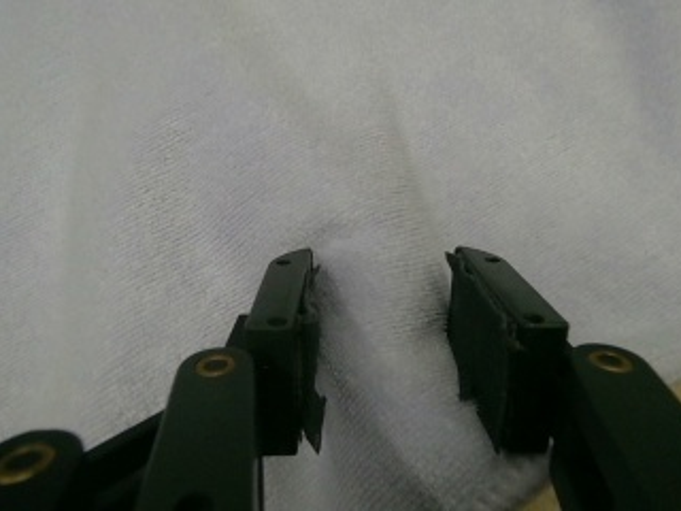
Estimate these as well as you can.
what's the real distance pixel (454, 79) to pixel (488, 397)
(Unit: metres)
approx 0.123 m
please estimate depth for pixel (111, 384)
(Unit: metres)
That's 0.112 m.
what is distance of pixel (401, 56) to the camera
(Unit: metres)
0.170 m, roughly.
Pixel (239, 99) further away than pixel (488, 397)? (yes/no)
Yes
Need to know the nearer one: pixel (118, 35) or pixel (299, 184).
Looks like pixel (299, 184).
